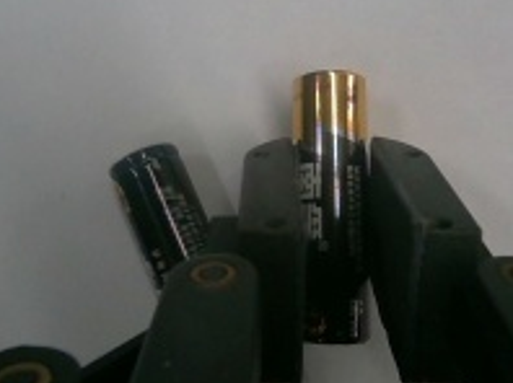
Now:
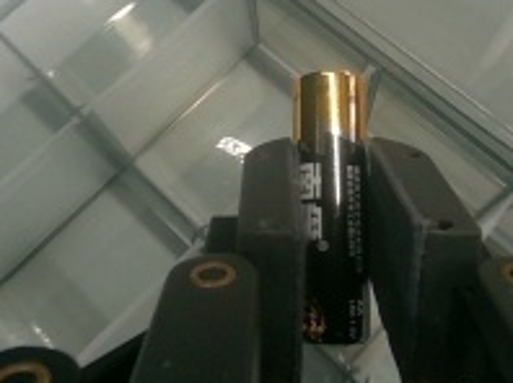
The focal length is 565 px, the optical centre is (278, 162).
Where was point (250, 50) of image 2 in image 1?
out of view
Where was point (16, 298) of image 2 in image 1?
out of view
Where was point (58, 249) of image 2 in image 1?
out of view
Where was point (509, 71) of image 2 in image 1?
out of view
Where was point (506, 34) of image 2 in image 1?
out of view
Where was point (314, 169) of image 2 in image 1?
moved
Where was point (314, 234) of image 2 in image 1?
moved
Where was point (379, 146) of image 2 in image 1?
on the gripper
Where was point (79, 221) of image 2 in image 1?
out of view
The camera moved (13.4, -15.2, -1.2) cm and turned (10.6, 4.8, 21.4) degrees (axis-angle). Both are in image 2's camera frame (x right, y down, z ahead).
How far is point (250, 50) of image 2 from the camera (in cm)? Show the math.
In image 1: out of view, so can't triangulate
Depth by eye ~ 19.7 cm
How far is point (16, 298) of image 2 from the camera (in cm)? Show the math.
In image 1: out of view, so can't triangulate
Depth by eye ~ 17.3 cm
